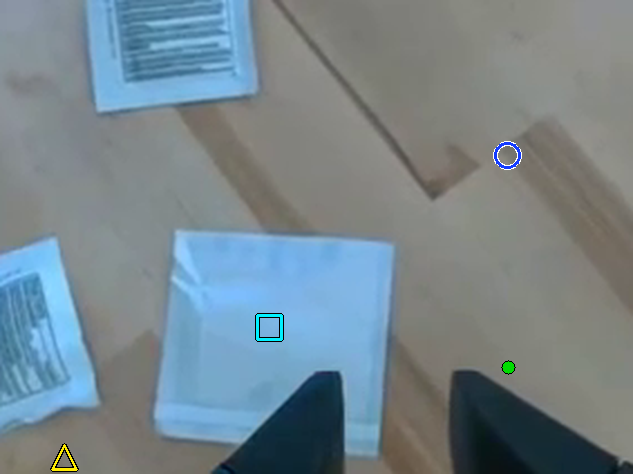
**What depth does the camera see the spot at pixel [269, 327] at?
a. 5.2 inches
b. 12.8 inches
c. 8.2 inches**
c

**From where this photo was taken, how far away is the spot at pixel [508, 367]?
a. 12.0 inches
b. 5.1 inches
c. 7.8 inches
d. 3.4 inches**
c

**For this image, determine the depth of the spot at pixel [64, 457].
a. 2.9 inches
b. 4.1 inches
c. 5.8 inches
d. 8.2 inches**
d

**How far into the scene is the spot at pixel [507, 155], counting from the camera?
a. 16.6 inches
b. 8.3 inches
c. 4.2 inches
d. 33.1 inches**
b

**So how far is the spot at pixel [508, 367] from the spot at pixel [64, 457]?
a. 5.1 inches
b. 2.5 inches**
a

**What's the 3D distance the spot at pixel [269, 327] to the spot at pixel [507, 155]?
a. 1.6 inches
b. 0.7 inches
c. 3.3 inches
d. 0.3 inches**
c

